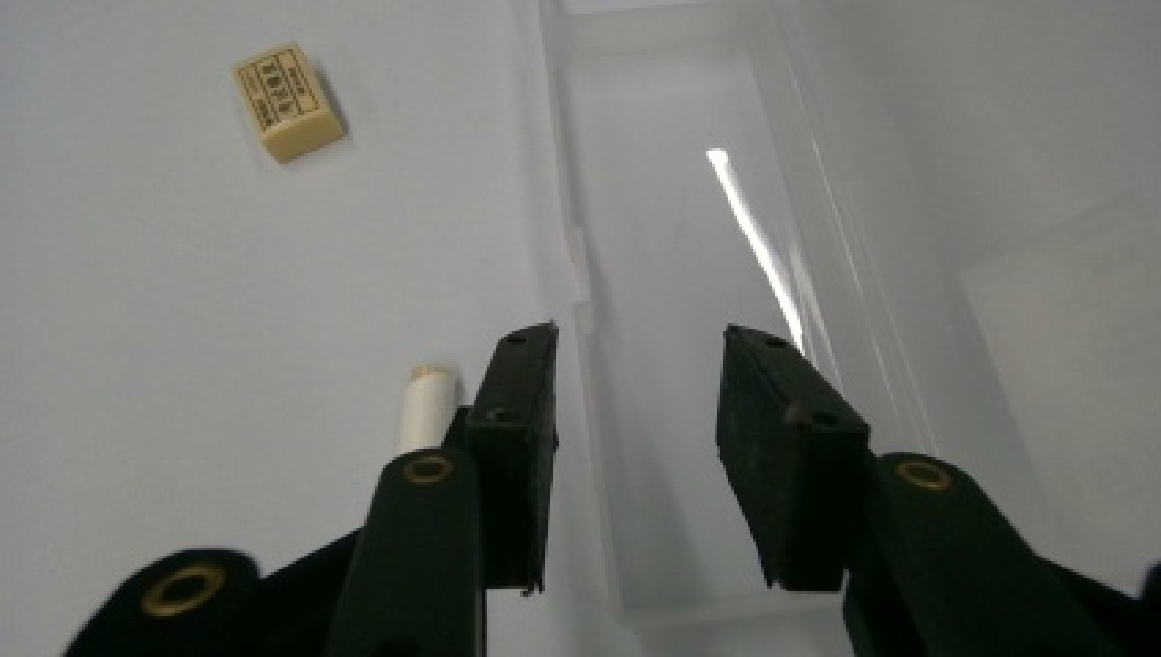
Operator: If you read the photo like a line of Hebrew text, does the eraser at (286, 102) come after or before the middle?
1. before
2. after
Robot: 2
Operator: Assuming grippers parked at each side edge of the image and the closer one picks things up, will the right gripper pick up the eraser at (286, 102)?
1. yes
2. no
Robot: 2
